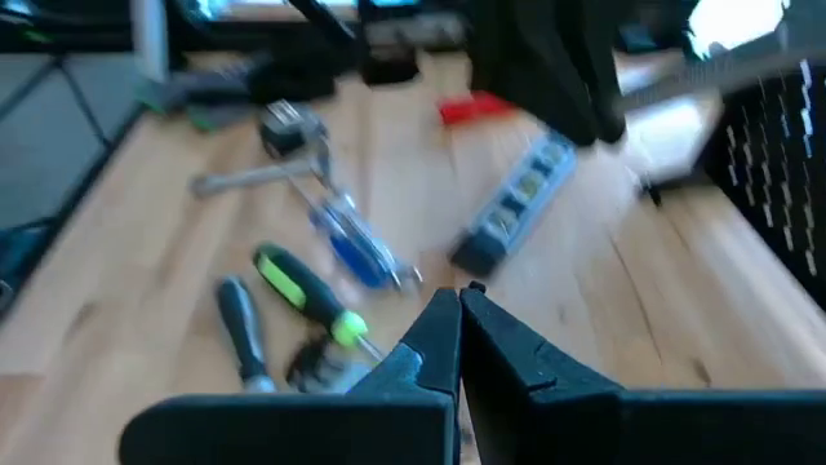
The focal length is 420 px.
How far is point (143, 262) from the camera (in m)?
0.350
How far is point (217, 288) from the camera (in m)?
0.306
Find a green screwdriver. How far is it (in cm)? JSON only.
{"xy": [305, 291], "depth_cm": 30.8}
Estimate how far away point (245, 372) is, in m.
0.274
